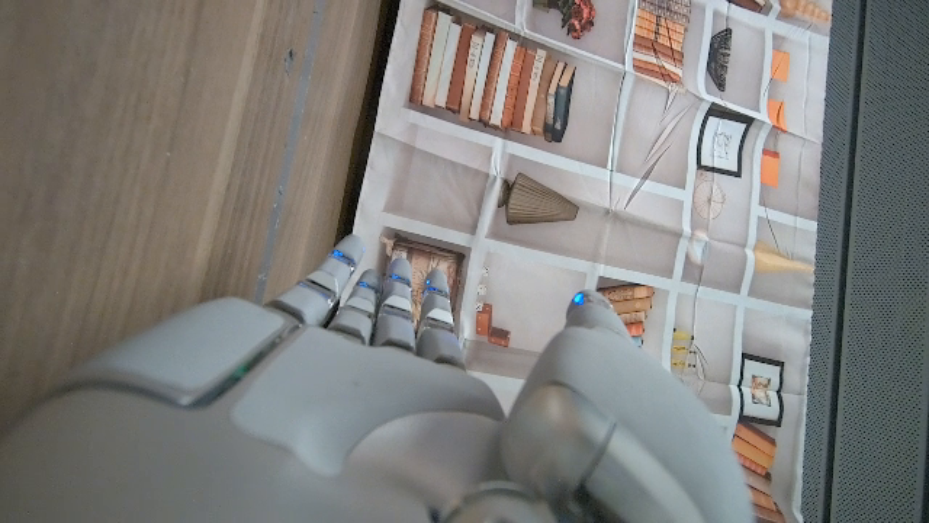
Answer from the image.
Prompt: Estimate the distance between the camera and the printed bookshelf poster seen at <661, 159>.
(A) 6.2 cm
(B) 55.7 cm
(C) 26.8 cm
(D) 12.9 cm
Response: (B) 55.7 cm

